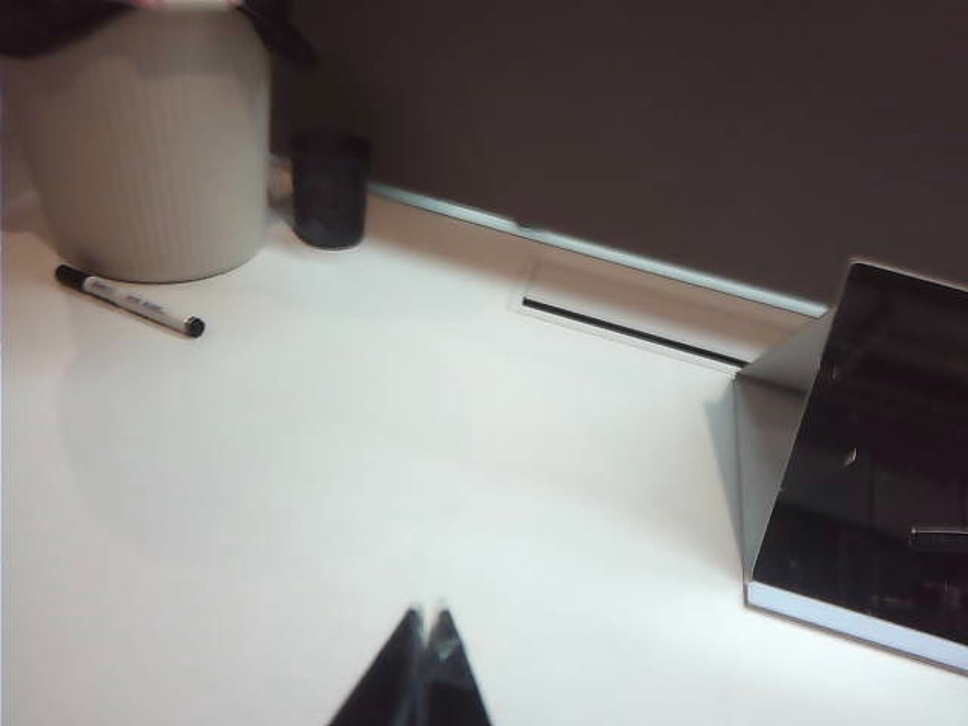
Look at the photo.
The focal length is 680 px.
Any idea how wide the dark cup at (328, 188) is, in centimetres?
7.5 centimetres

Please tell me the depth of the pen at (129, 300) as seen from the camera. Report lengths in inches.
22.7 inches

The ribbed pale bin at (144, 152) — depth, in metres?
0.531 metres

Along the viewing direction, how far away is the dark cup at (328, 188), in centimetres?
68.4 centimetres

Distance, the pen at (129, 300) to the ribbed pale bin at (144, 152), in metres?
0.125 metres

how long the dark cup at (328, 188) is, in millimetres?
121 millimetres

